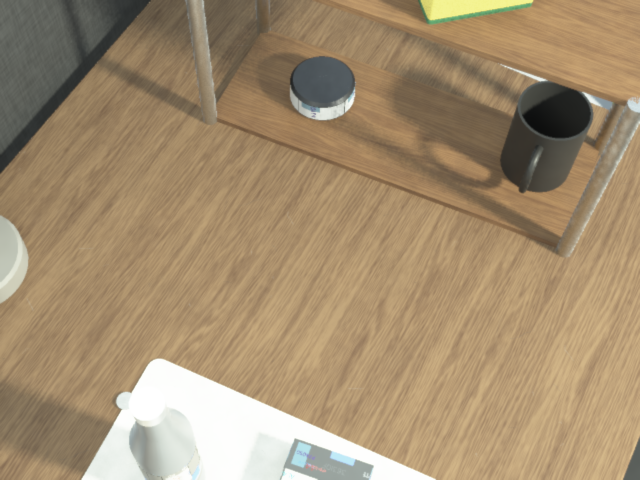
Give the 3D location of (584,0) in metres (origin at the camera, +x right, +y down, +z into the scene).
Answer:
(0.271, -0.245, 0.962)

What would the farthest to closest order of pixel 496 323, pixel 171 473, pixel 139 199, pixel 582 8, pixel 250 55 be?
1. pixel 250 55
2. pixel 139 199
3. pixel 496 323
4. pixel 582 8
5. pixel 171 473

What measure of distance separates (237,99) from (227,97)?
1.4cm

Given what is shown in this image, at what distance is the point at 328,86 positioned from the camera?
121.1cm

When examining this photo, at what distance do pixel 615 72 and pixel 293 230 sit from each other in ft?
1.402

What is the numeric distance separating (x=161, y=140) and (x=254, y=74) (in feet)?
0.514

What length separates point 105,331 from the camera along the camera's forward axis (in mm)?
1083

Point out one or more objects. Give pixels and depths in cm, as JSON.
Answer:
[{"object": "mug", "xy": [538, 150], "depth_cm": 109.3}]

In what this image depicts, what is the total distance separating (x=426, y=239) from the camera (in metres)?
1.152

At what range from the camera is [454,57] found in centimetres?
129.6

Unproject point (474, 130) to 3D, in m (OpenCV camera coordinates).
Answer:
(0.201, -0.143, 1.224)

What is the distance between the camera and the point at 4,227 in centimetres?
110.8

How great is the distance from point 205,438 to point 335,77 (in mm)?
491

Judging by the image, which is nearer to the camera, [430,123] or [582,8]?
[582,8]

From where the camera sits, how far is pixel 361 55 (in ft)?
4.247

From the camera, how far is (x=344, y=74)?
122.1 cm

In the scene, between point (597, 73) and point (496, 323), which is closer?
point (597, 73)

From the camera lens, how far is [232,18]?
132.3cm
